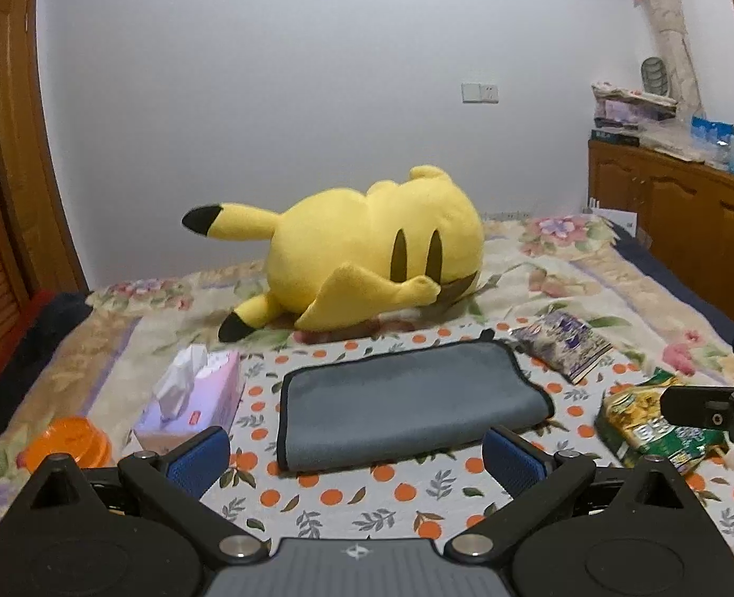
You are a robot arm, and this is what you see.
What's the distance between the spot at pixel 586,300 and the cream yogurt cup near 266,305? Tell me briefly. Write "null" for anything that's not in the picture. null
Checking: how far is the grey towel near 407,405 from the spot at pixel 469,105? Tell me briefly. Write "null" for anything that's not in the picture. About 158.1 cm apart.
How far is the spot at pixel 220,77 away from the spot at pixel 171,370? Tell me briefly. Around 152.0 cm.
